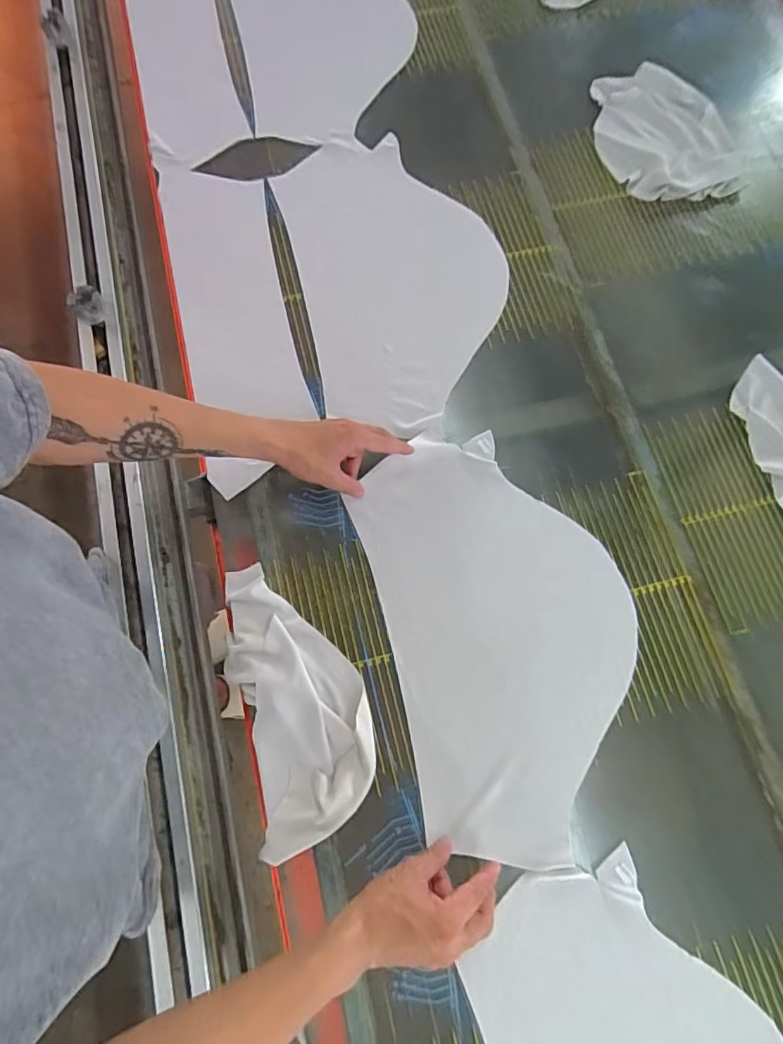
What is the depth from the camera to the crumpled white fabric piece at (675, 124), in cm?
86.7
